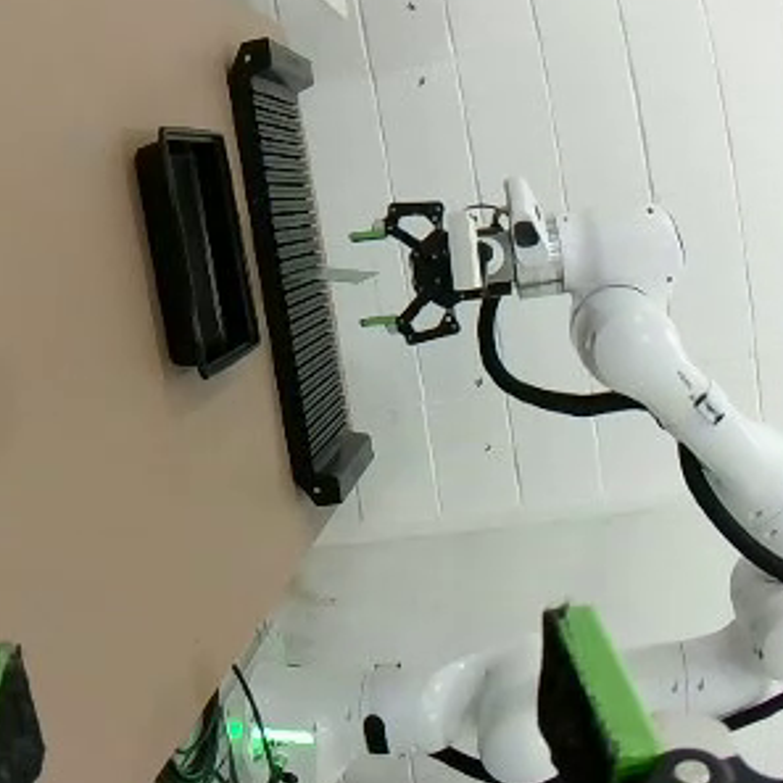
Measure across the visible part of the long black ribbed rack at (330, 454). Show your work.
Actual size ≈ 47.0 cm
Edges: (263, 42), (337, 502)
Size in the image = √((337 - 263)² + (502 - 42)²) = 466 px
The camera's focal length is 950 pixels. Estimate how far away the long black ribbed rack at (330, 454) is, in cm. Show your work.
Depth = focal length × actual size / size in the image = 950 × 47.0 / 466 = 95.8 cm
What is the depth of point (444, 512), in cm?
219.8
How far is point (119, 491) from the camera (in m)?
0.603
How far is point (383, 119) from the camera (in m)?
2.081
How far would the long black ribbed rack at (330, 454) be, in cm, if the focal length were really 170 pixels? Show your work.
Depth = focal length × actual size / size in the image = 170 × 47.0 / 466 = 17.1 cm
